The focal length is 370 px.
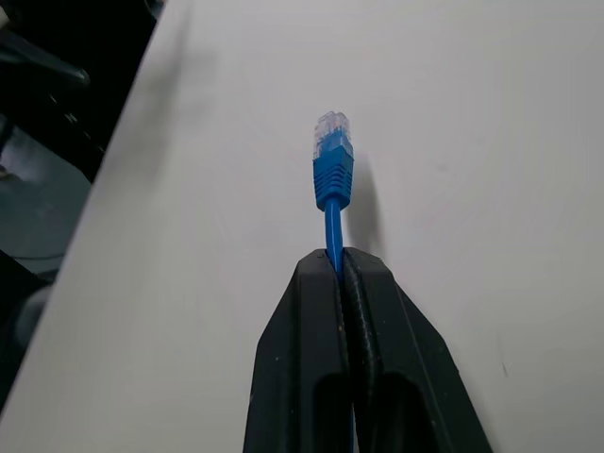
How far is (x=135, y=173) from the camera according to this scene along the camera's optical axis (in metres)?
0.21

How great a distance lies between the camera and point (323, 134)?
0.422 ft

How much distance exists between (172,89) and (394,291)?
235mm

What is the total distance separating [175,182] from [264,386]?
156 millimetres

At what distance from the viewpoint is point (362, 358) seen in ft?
0.21

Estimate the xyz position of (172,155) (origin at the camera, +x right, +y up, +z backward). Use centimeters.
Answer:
(-7.1, 4.0, -21.0)

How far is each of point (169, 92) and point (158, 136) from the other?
0.153ft

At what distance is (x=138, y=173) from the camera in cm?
21.1

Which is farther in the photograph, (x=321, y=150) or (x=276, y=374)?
(x=321, y=150)

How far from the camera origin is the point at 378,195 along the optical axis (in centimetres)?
14.4

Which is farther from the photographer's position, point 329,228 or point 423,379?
point 329,228

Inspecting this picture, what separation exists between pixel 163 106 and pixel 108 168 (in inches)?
2.16

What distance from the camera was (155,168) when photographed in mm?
208

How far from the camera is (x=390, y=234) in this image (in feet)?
0.45

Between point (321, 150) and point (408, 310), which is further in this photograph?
point (321, 150)

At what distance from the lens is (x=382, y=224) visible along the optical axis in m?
0.14

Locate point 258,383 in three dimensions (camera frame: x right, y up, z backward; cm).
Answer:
(-0.7, -2.6, -6.1)

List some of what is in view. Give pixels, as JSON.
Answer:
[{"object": "cable", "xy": [330, 171]}]
